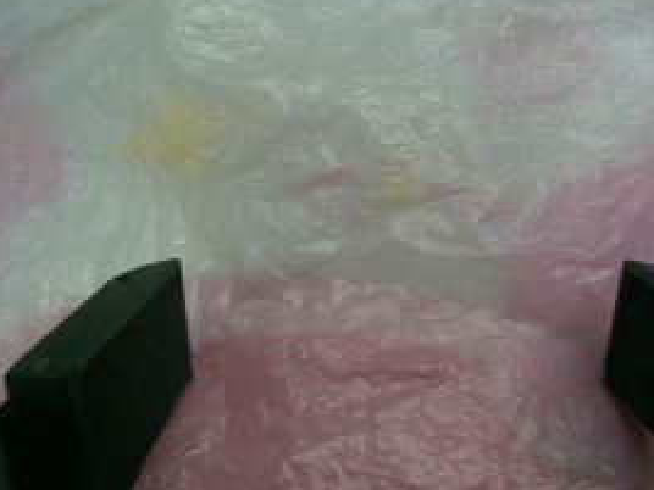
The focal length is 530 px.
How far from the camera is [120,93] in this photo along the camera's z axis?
14.1 cm

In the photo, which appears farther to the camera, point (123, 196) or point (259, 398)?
point (123, 196)

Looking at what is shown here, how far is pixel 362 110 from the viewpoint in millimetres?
135

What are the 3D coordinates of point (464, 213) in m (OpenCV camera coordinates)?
(0.031, -0.007, 0.118)

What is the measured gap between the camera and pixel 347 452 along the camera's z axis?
0.309 ft

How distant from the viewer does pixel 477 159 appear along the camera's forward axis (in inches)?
4.96

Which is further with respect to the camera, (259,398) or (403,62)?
(403,62)

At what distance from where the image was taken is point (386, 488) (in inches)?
3.59

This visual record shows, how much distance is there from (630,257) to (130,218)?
0.111m

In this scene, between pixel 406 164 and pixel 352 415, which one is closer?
pixel 352 415

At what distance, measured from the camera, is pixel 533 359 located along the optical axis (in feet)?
0.337

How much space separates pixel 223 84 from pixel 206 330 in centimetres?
7.1

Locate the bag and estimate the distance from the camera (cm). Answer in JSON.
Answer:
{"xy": [359, 188], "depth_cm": 12.3}

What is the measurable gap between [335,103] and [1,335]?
91 millimetres

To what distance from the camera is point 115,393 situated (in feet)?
0.222

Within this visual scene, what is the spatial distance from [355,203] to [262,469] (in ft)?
0.194

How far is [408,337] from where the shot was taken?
0.344 ft

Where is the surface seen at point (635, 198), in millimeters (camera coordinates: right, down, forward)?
(71, -11, 119)
